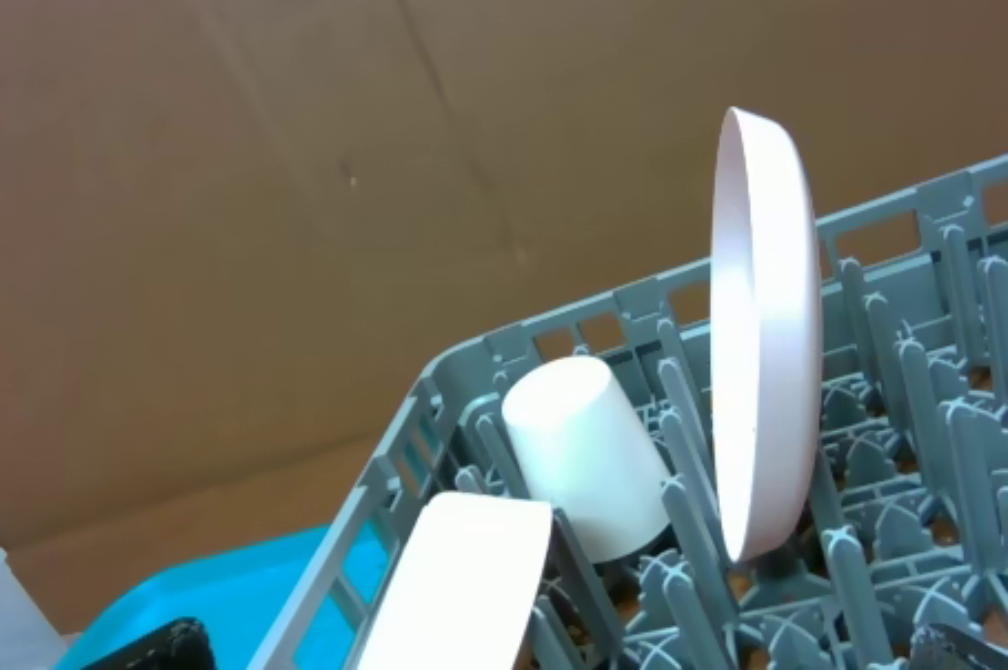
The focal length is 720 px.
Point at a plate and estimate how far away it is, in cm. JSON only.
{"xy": [764, 331], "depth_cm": 21.0}
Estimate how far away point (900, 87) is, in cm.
49.9
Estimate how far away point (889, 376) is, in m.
0.372
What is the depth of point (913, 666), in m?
0.095
